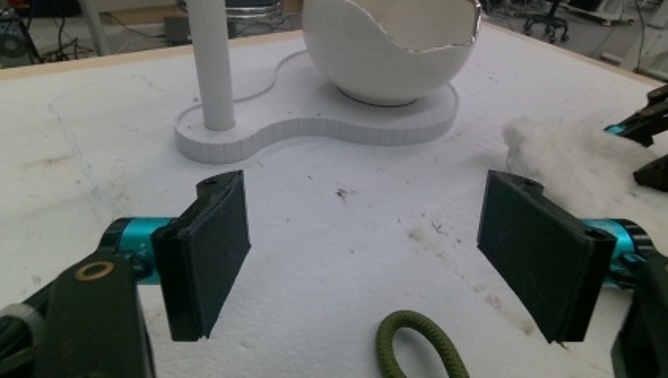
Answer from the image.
Q: Compute the depth of the spot at (642, 329) in camera coordinates. No need to be exact. Tell me briefly.
A: The z-distance from the camera to the spot at (642, 329) is 0.06 m.
Q: Is the spot at (218, 148) more remote from the camera than the spot at (500, 240)?
A: yes
Q: At what distance from the camera does the spot at (22, 62) appear? No need to be exact. Tell me briefly.
A: Along the camera's viewing axis, the spot at (22, 62) is 1.21 m out.
Q: How far is the spot at (322, 219) from me, looking through this camera? No need to be exact. Tell me briefly.
A: From the lens, the spot at (322, 219) is about 0.20 m away.
Q: how far apart the spot at (218, 148) and the spot at (22, 62)
No need to be exact. Tell me briefly.
A: The distance separating the spot at (218, 148) and the spot at (22, 62) is roughly 1.49 m.
Q: Camera distance of the spot at (215, 37)? No need to be exact. Tell me briefly.
A: The range from the camera to the spot at (215, 37) is 0.19 m.
Q: What's the depth to the spot at (452, 128)? No need to be exact. Tell me briefly.
A: From where the picture was taken, the spot at (452, 128) is about 0.29 m away.
Q: Estimate the real-world distance between the spot at (215, 37) and the spot at (642, 329). No need to be exact. Tell me briefly.
A: The spot at (642, 329) lies at a distance from the spot at (215, 37) of about 0.21 m.
